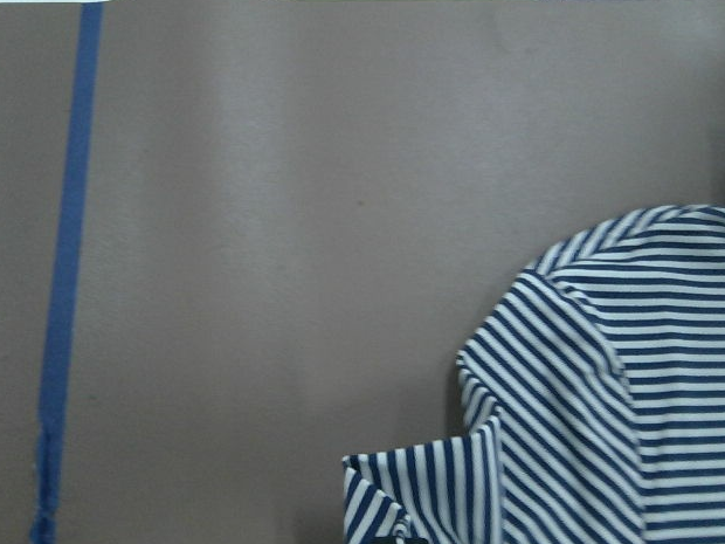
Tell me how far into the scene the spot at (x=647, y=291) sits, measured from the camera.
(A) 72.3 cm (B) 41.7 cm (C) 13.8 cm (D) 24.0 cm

D

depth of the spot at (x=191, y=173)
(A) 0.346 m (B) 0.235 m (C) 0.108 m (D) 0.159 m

B

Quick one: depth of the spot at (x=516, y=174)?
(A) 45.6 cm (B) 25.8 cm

B

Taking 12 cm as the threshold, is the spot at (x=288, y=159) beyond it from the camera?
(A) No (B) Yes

B

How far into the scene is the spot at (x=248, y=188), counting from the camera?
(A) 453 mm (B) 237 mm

B

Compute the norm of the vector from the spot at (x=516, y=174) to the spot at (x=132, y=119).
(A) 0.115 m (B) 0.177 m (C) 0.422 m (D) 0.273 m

B

